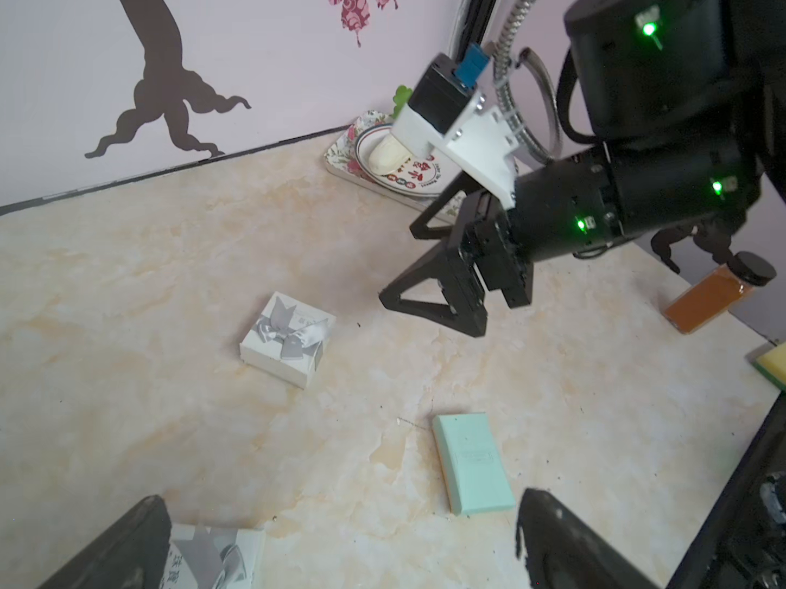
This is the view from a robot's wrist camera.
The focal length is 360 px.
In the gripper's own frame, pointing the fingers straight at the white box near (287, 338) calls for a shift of 2.1 in left and 4.1 in down.
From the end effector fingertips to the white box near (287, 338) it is 11.2 in.
